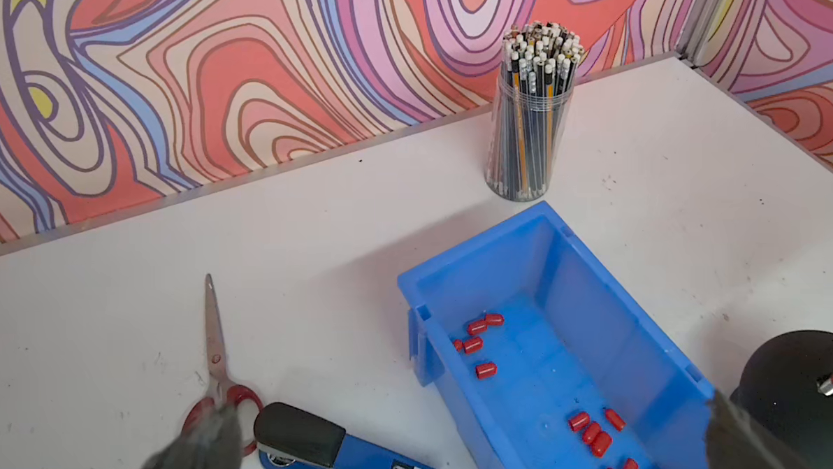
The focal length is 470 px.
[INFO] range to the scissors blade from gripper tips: 42.0cm
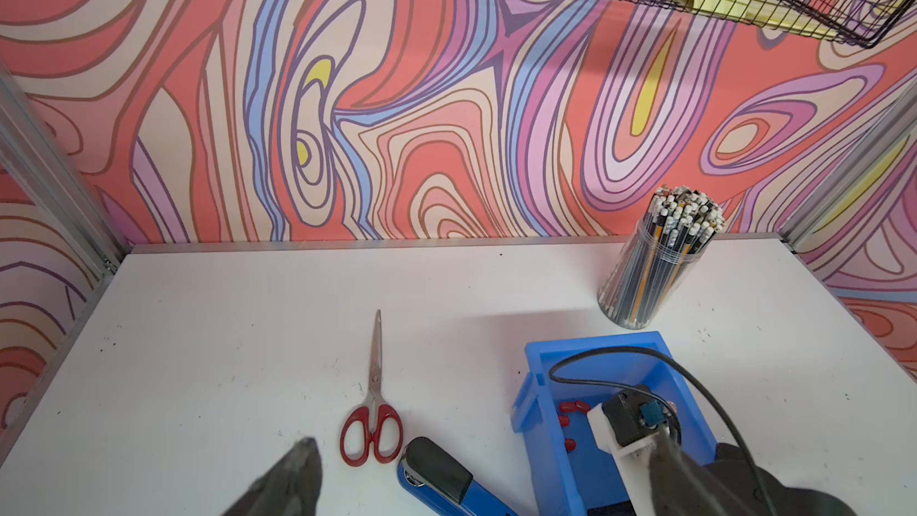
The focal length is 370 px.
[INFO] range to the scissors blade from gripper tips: 40.5cm
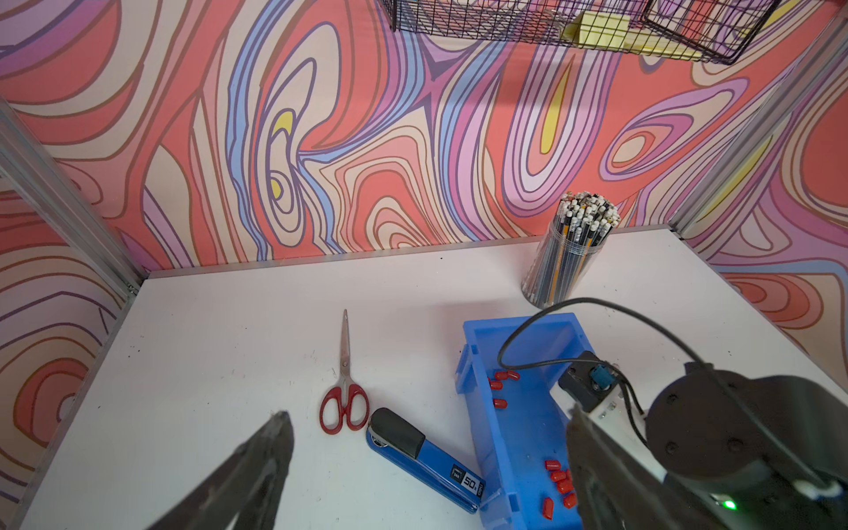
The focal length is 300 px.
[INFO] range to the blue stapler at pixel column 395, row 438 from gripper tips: 27.1cm
